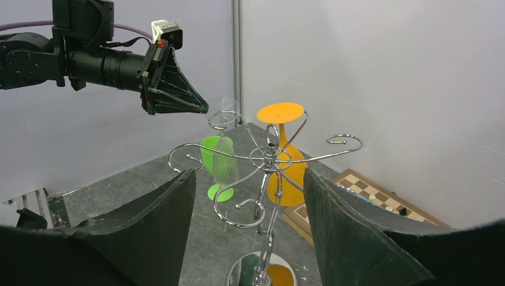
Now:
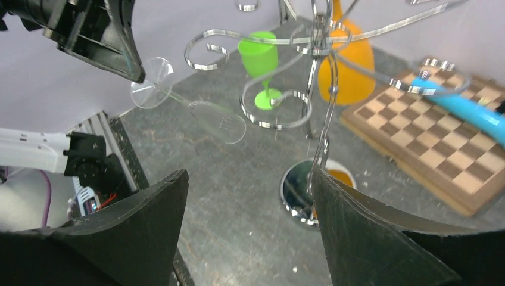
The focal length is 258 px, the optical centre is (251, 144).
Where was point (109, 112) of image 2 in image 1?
[51, 190]
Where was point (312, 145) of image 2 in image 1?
[258, 238]
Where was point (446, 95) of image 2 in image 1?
hidden
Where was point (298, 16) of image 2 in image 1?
[250, 124]
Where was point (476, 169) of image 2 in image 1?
hidden
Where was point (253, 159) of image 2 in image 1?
[202, 250]
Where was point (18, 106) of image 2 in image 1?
out of view
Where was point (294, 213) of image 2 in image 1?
out of view
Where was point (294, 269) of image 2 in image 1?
out of view
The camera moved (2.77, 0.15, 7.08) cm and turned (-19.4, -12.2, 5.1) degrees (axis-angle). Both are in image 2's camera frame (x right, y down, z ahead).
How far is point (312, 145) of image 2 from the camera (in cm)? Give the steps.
Match in image 1: (258, 238)
Lens distortion: small
Without the rotation = (258, 238) rotated by (19.4, 12.2, -5.1) degrees = (317, 145)
Shift in x = 317 - 312 = 5 px, too small to triangulate
Depth by eye ~ 55.9 cm
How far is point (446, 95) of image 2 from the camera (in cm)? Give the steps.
Match in image 1: hidden, so can't triangulate
Depth by eye ~ 48.5 cm
